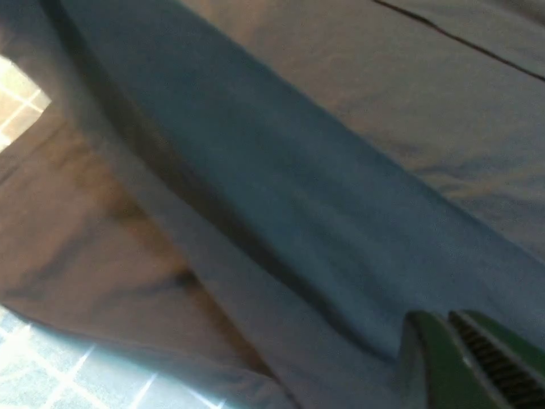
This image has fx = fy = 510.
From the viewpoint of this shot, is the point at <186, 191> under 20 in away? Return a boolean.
true
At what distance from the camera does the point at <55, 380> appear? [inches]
13.8 in
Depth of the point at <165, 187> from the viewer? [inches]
16.3 in
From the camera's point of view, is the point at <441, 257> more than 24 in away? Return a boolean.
false
